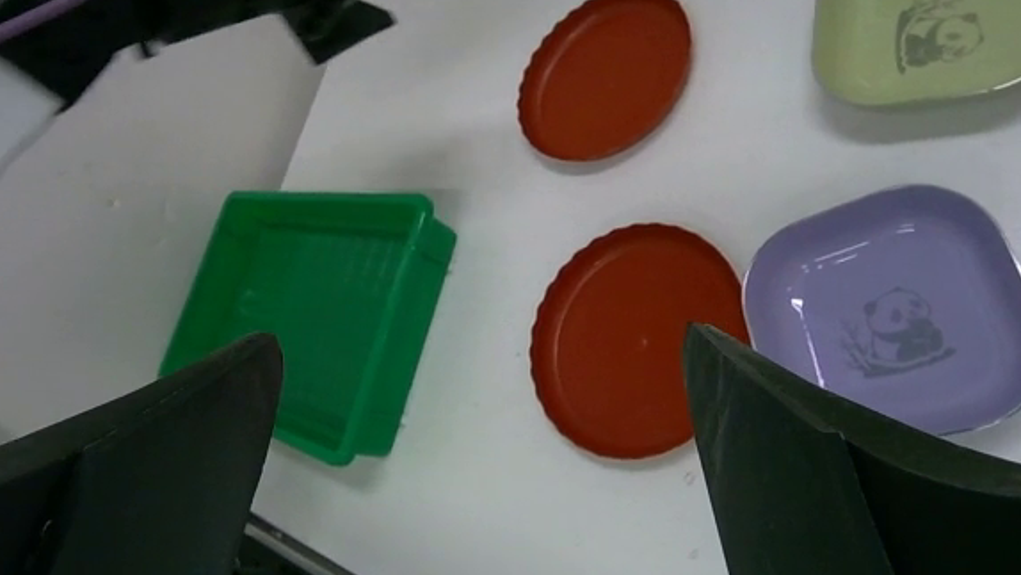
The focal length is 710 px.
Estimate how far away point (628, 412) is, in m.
0.496
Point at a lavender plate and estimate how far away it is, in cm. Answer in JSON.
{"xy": [895, 296], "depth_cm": 41.6}
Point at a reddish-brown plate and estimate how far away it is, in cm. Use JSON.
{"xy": [618, 310], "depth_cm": 53.2}
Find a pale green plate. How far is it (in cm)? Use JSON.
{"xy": [947, 6], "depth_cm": 45.7}
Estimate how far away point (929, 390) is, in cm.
38.8
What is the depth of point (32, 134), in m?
0.377
